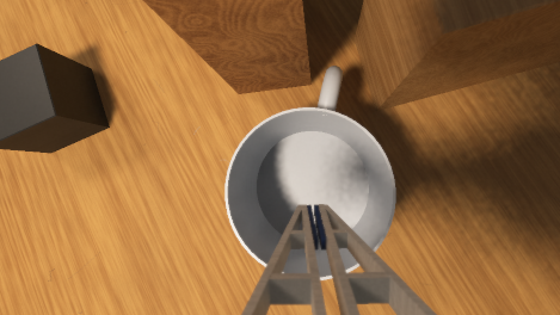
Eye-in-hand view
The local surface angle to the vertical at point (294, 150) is 90°.
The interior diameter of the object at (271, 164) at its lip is 81 mm.
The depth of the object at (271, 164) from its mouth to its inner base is 64 mm.
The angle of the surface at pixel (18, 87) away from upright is 90°.
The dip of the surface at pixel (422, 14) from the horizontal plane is 90°.
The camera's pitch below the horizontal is 82°.
